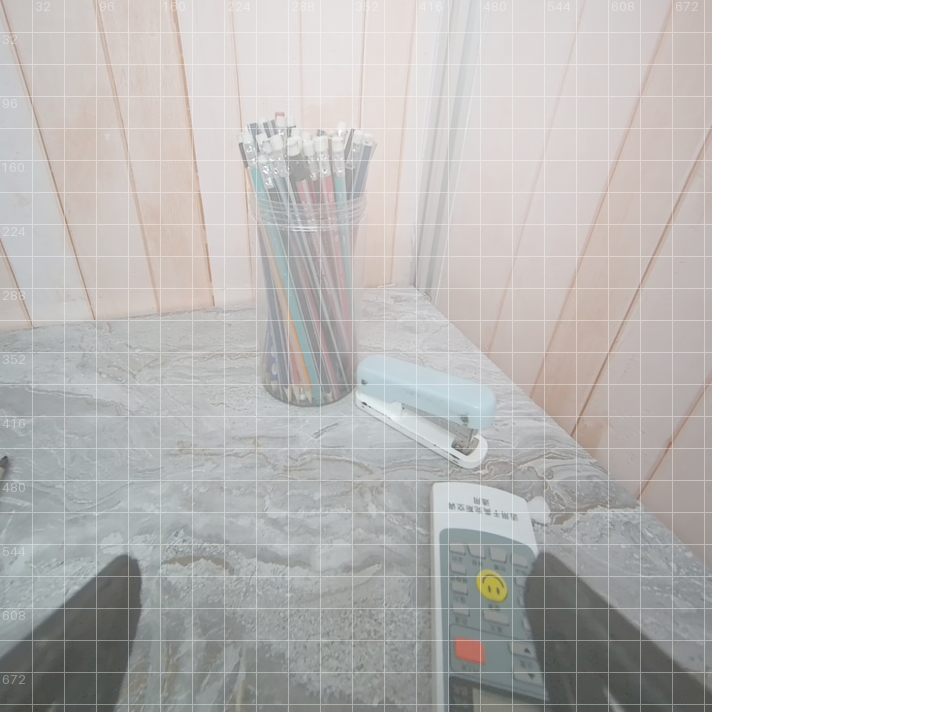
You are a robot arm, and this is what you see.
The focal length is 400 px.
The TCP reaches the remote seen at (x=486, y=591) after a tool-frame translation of 7.6cm right, 9.6cm down and 5.9cm forward.
